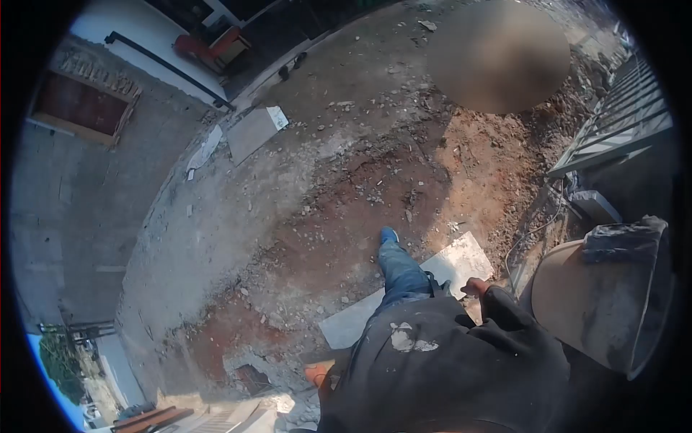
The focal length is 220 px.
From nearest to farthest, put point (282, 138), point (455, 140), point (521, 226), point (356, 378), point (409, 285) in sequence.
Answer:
point (356, 378) < point (409, 285) < point (521, 226) < point (455, 140) < point (282, 138)

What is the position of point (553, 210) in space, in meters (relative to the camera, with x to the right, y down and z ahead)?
(1.350, -0.079, 0.992)

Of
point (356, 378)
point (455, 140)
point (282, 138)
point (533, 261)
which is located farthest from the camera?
point (282, 138)

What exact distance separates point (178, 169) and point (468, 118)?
273.5 centimetres

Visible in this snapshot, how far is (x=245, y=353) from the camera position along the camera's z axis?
61.05 inches

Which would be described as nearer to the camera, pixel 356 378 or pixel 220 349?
pixel 356 378

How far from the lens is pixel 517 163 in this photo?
1175 millimetres

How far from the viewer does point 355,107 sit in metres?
1.445

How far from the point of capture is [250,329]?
1603 mm

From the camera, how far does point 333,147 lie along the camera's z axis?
1432 mm

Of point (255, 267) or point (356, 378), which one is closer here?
point (356, 378)

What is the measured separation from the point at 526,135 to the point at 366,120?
1251 mm

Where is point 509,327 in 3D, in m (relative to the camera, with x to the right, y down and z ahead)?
(0.217, 0.142, 0.215)

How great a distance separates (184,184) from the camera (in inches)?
70.80

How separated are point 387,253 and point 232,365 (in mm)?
1957

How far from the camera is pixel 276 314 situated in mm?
1558

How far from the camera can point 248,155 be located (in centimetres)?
159.8

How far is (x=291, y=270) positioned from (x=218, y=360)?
1.447 m

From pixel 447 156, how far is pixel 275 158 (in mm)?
1221

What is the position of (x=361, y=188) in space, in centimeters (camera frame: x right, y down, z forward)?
(8.0, -22.5, 143.7)

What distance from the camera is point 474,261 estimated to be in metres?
1.144

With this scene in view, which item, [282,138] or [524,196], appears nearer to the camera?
[524,196]

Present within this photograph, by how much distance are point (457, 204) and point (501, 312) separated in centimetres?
115.7
